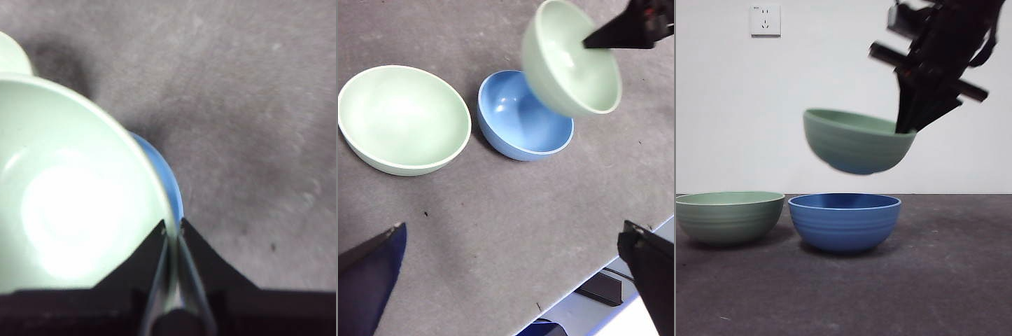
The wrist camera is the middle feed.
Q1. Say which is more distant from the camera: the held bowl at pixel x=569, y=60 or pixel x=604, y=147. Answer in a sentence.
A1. Between the held bowl at pixel x=569, y=60 and pixel x=604, y=147, the one lying at greater depth is pixel x=604, y=147.

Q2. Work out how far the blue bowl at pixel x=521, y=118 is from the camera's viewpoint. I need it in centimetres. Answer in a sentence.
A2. The estimated depth of the blue bowl at pixel x=521, y=118 from the camera is 47.0cm.

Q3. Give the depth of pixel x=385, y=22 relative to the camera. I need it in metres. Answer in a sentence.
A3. The z-distance from the camera to pixel x=385, y=22 is 0.477m.

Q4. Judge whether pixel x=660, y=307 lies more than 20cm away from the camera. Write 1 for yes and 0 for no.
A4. 0

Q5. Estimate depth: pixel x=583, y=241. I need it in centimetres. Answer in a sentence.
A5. Pixel x=583, y=241 has a depth from the camera of 40.9cm.

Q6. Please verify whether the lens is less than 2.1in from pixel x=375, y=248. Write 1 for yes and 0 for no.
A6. 0

